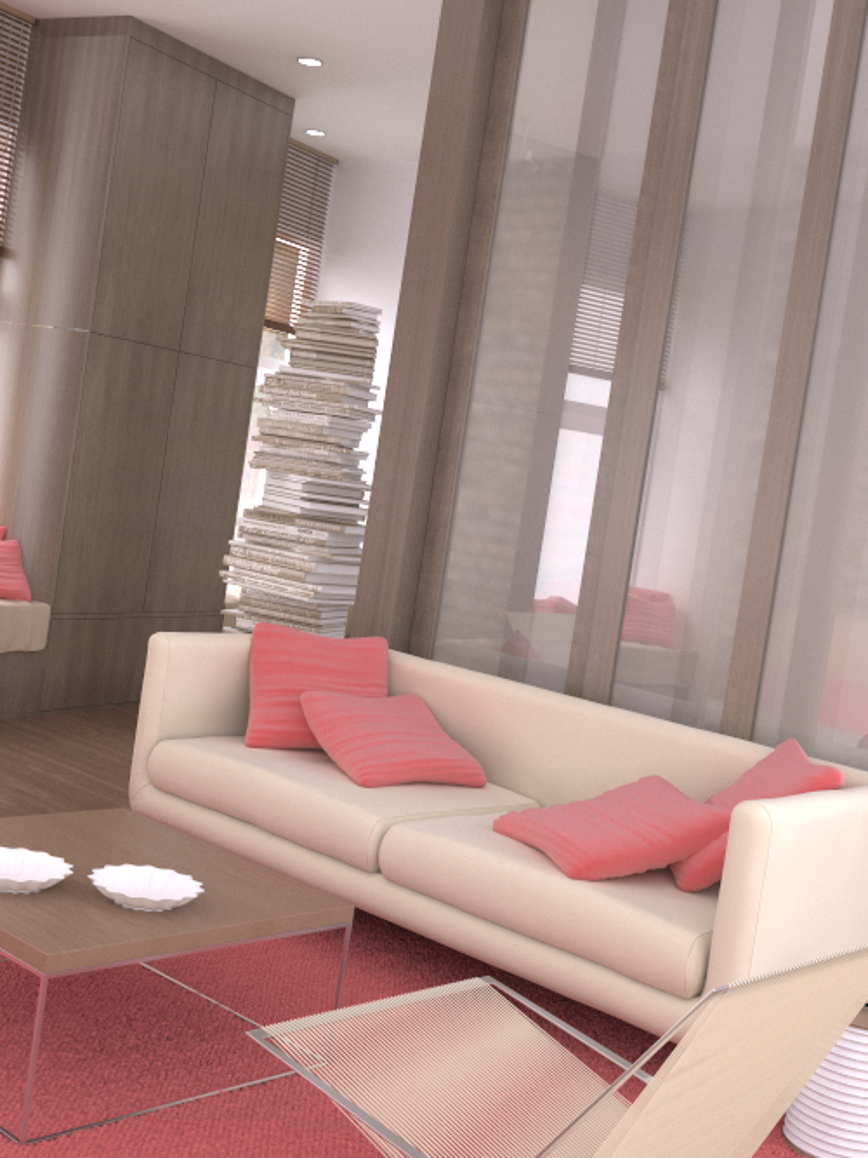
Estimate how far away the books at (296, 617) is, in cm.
685.8
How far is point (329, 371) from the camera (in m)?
6.837
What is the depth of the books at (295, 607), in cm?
685.7
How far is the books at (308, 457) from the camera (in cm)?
690.7
